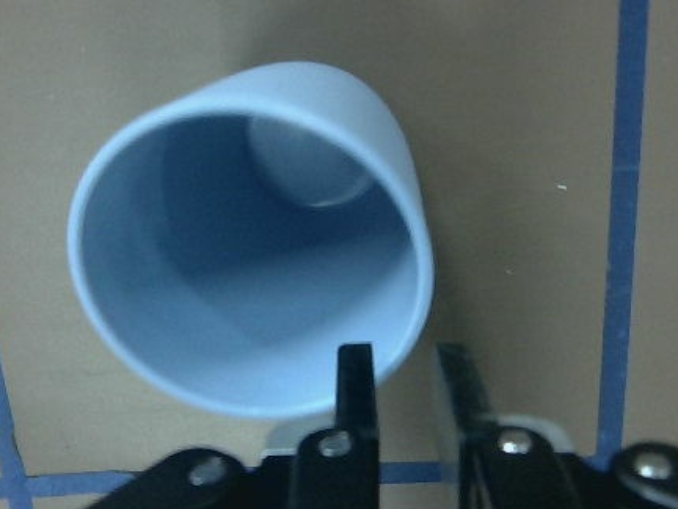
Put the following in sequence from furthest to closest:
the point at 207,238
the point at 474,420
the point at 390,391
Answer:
the point at 390,391
the point at 207,238
the point at 474,420

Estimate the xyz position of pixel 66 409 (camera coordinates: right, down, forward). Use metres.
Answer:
(-0.106, 0.060, 0.293)

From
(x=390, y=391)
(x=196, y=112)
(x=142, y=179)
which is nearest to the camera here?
(x=196, y=112)

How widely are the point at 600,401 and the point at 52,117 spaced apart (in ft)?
0.743

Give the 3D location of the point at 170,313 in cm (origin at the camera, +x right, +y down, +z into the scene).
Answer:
(-4.1, 1.4, 18.0)

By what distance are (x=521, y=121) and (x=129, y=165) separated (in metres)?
0.137

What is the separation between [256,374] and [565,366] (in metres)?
0.149

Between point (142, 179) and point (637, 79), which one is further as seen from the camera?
point (637, 79)

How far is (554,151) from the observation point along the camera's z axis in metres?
0.251

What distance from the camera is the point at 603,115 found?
246 millimetres

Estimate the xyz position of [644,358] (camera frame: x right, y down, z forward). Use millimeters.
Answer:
(115, 39, 276)

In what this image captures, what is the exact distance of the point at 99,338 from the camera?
282 millimetres

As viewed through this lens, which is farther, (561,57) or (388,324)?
(561,57)

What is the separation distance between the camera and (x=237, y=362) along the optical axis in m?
0.178

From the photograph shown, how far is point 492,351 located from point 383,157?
13.6 centimetres

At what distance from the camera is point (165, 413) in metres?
0.292

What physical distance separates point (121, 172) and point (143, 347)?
0.040 metres

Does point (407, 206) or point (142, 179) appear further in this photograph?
point (142, 179)

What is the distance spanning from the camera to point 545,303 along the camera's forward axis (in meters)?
0.270

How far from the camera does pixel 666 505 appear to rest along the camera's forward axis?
9.8 cm

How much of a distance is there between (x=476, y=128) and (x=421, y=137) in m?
0.019

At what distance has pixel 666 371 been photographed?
10.94 inches

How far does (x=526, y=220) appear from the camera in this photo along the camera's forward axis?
26.0 cm
